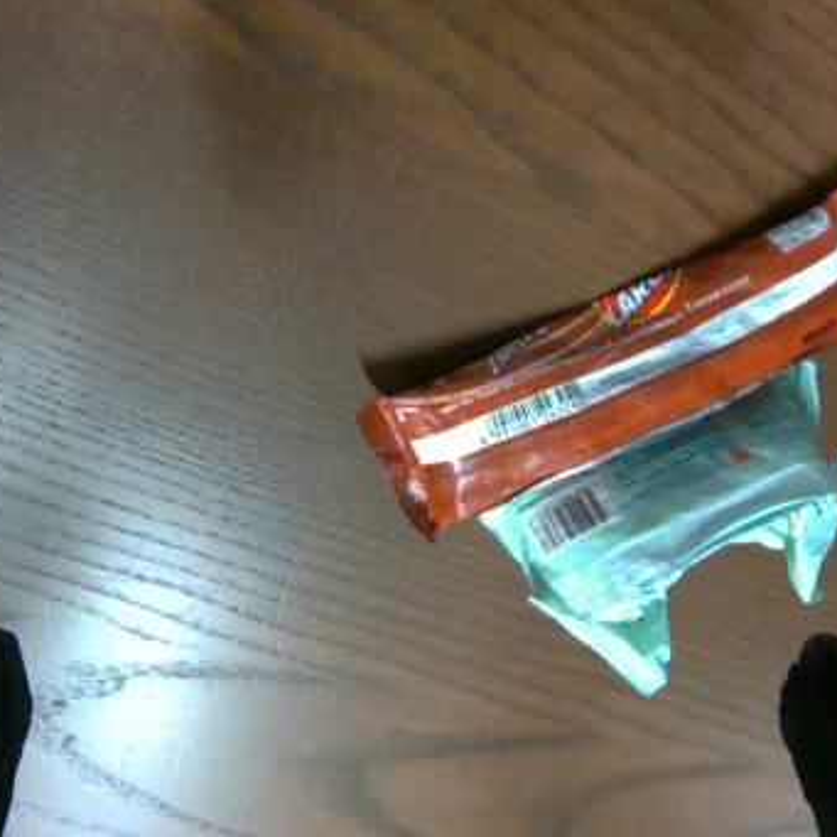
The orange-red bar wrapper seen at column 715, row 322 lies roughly nineteen centimetres from the fingertips.
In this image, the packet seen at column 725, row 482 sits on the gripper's right.
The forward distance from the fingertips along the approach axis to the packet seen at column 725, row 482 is fourteen centimetres.
